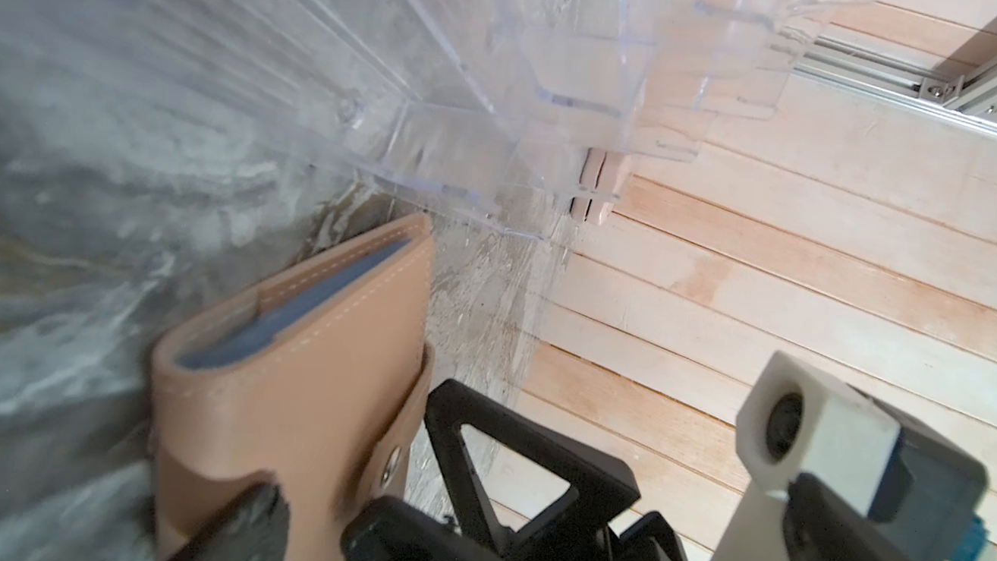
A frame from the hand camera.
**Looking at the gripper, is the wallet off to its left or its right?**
left

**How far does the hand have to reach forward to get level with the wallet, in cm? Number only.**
0.9

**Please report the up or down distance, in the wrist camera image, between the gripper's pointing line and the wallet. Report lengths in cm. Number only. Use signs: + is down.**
-1.9

